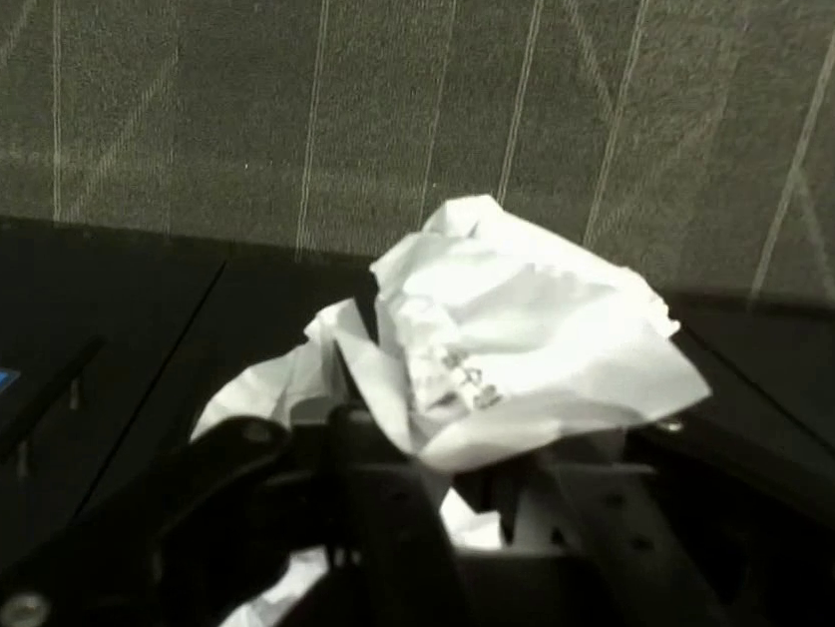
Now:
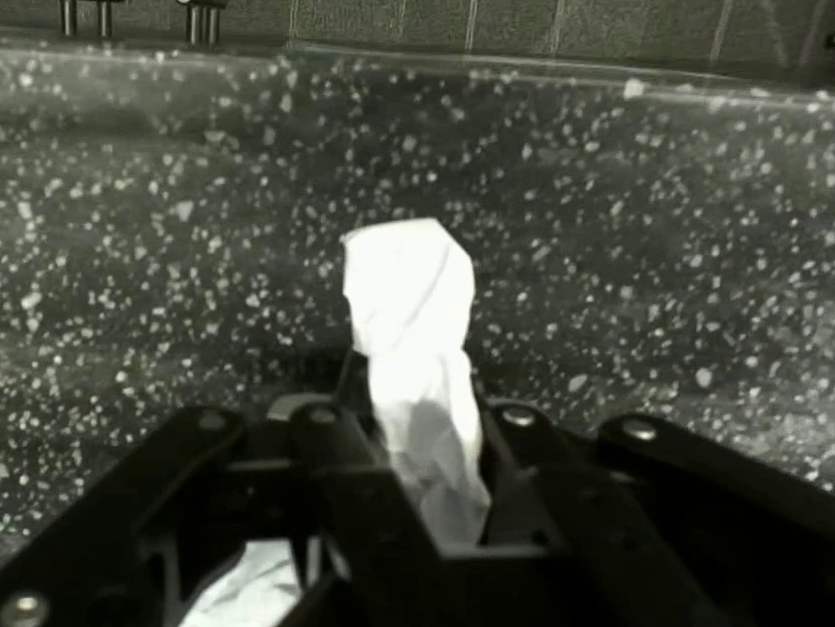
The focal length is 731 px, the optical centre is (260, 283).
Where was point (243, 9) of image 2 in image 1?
[248, 211]
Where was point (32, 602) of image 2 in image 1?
on the gripper
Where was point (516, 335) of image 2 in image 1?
out of view
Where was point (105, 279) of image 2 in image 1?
out of view
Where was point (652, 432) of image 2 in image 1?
on the gripper
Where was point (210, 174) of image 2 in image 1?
out of view
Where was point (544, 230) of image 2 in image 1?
out of view
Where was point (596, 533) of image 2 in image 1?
on the gripper
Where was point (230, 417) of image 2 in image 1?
on the gripper
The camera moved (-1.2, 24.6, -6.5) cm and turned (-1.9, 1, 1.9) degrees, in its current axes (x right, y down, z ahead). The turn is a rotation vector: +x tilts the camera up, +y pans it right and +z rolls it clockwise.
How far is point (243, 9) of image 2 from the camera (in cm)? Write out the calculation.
In image 1: (248, 211)
Lens distortion: small
Without the rotation = (248, 211) rotated by (1.9, -1, -1.9) degrees = (232, 187)
Parallax in y = 187 - 9 = 178 px
Pixels from centre = 187 - 283 = -96 px
Depth = (focal length * move down - pixels from centre * move ahead) / parallax = (731 * 24.6 - (-96) * (-6.5)) / 178 = (17982.6 - 624) / 178 = 17358.6 / 178 = 97.5 cm
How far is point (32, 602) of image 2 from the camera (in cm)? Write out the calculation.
In image 1: it moves with the camera, so can't triangulate
Depth ≈ 8.4 cm
